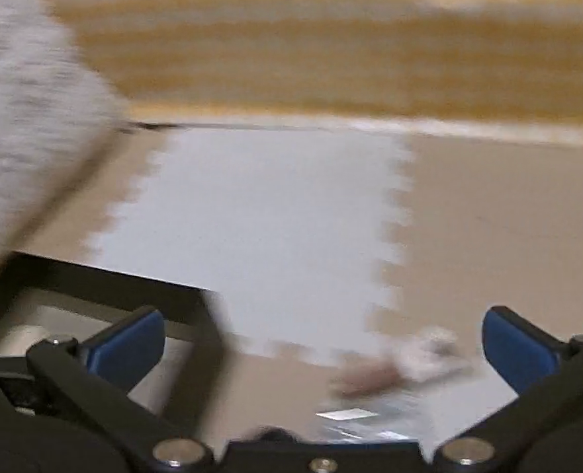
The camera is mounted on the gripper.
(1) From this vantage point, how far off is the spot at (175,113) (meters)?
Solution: 0.609 m.
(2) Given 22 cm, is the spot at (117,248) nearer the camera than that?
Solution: No.
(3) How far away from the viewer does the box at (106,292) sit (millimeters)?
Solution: I'd estimate 352 mm.
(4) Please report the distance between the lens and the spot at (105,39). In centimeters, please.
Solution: Estimated at 53.3 cm.
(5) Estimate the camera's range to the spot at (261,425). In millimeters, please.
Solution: The depth is 308 mm.
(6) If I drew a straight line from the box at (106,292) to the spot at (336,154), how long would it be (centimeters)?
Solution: roughly 28.4 cm
